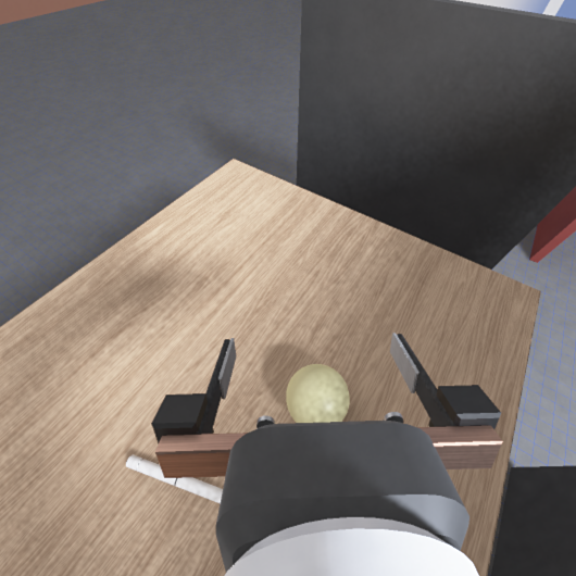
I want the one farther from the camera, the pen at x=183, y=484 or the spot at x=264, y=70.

the spot at x=264, y=70

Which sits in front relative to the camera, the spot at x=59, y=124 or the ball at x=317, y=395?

the ball at x=317, y=395

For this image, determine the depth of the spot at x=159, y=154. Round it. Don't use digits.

five feet

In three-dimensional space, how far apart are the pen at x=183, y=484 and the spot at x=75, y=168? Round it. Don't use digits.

six feet

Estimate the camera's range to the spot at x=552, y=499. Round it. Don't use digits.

two feet

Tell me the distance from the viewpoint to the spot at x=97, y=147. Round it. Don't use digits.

five feet

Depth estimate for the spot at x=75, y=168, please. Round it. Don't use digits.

five feet

